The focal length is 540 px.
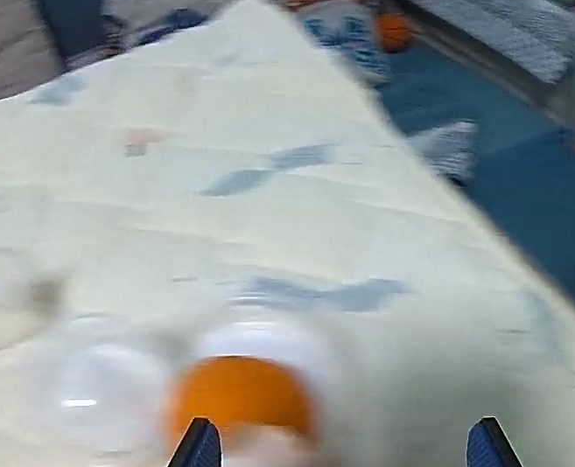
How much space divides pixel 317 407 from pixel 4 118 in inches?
14.52

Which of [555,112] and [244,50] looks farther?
[555,112]

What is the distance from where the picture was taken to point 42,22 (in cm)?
96.6

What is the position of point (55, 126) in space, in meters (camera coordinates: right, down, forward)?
(-0.186, -0.088, 0.398)

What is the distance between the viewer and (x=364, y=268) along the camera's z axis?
27.6cm

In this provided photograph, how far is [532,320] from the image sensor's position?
0.786ft

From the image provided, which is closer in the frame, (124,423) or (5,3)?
(124,423)

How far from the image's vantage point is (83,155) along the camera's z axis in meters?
0.372

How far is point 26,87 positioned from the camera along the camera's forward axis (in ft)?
3.093

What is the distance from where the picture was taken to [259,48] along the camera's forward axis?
439mm

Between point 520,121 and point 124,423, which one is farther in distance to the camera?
point 520,121

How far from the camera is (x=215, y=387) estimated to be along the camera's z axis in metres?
0.185

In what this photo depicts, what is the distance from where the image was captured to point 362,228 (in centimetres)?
29.7

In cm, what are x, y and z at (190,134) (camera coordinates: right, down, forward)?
(-6.9, -7.1, 37.6)

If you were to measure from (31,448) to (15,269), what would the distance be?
0.291 feet

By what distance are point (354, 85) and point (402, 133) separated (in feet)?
1.705

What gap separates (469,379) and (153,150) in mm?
257
